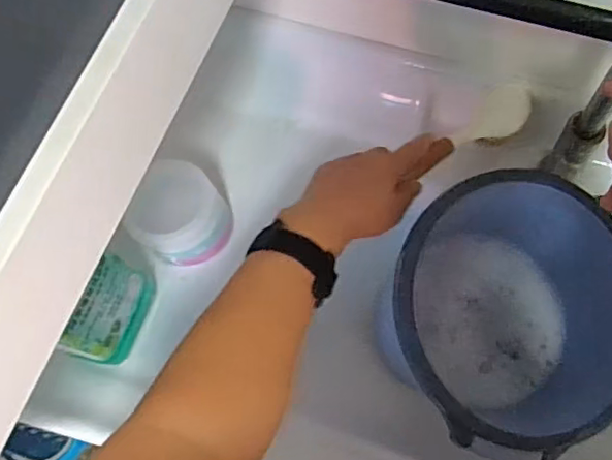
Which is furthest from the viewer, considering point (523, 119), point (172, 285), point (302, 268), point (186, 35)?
point (172, 285)

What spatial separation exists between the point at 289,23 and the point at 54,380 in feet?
1.40

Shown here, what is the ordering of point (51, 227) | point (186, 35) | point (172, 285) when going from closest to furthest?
point (51, 227)
point (186, 35)
point (172, 285)

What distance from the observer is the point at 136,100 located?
0.32m

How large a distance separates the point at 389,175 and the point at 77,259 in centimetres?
25.3

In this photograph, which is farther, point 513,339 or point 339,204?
point 513,339

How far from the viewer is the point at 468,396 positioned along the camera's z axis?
0.58 metres

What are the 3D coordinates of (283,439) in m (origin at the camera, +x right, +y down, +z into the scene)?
(-0.019, 0.212, 0.598)

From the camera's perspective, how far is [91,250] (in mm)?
317

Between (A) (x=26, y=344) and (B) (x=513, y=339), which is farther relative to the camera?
(B) (x=513, y=339)

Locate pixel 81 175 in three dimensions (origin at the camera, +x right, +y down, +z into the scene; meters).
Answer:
(-0.100, -0.025, 0.296)

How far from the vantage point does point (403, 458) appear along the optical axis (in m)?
0.57

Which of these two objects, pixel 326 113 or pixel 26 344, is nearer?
pixel 26 344

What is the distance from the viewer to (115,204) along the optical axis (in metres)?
0.32

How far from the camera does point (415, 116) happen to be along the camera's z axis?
66.6cm

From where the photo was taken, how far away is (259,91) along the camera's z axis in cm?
67.7

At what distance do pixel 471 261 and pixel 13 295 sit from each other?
17.97 inches

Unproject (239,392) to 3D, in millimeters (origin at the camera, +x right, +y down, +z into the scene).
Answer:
(-35, 94, 349)

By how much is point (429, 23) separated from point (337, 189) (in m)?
0.25

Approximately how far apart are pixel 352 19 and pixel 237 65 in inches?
5.33

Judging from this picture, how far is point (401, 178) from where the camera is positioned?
49.1cm

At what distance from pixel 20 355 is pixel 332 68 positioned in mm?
466

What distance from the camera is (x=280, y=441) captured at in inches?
23.54
